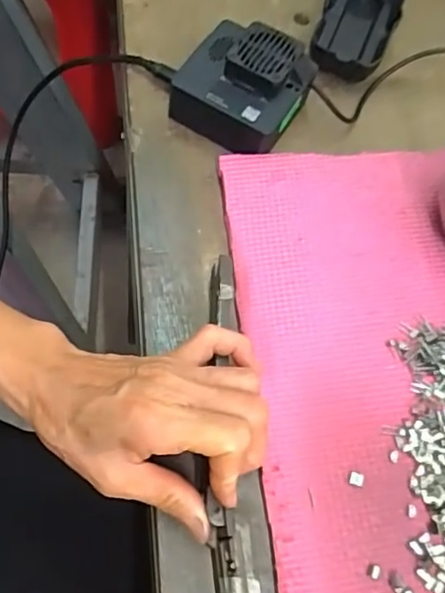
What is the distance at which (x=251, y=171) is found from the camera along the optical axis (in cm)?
39.0

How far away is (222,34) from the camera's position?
0.403m

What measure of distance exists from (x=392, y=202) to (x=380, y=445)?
0.160m

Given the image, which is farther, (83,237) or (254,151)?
(83,237)

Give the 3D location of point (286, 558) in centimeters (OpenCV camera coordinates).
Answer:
(3.2, 13.9, 29.9)

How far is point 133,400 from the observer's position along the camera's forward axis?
10.43 inches

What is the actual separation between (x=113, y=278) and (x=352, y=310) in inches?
30.37

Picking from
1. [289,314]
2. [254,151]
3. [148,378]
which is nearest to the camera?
[148,378]

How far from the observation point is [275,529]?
1.003 ft

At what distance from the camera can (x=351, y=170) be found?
0.402m

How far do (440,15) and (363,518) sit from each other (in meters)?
0.385

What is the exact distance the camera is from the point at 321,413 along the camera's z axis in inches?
13.14

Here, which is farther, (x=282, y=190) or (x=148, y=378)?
(x=282, y=190)

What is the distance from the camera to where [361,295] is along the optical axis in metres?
0.368

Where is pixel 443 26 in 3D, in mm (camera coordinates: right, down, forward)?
(166, -206, 481)

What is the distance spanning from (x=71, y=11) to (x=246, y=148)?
66.7 centimetres

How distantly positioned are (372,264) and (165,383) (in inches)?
6.73

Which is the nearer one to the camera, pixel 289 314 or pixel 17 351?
pixel 17 351

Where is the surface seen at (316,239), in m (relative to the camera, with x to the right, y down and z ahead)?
(0.057, -0.035, 0.378)

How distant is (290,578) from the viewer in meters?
0.295

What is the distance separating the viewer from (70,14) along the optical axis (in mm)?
908

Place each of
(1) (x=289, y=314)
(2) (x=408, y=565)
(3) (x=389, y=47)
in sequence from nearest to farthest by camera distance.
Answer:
(2) (x=408, y=565), (1) (x=289, y=314), (3) (x=389, y=47)

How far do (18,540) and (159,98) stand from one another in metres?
0.348
